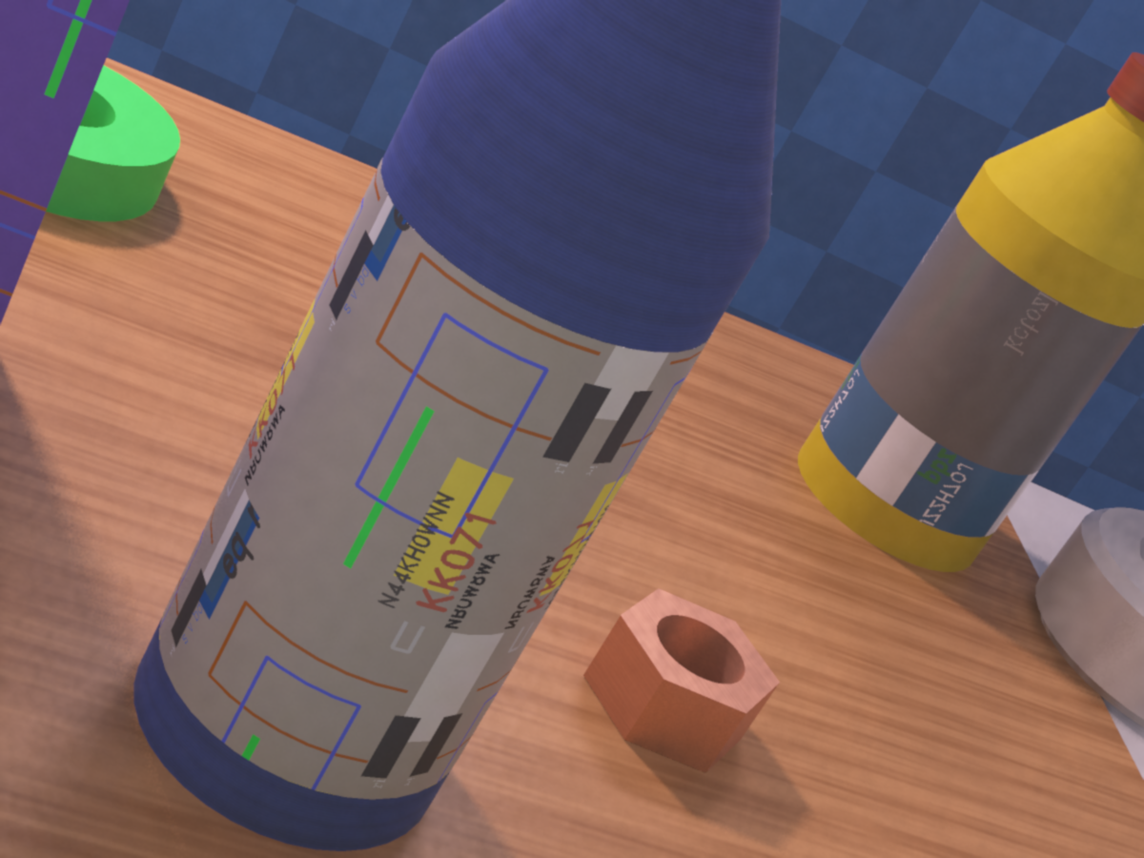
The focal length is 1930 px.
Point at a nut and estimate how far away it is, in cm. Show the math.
Pixel: (672, 694)
Endpoints: (610, 633), (747, 727)
Apparent size = sqrt((747 - 610)^2 + (727 - 633)^2) = 166 px
Real size ≈ 4.0 cm
Distance from the camera = focal length * real size / apparent size = 1930 * 4.0 / 166 = 46.5 cm
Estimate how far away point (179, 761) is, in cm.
37.8
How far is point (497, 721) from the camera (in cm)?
44.5
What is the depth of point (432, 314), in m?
0.328
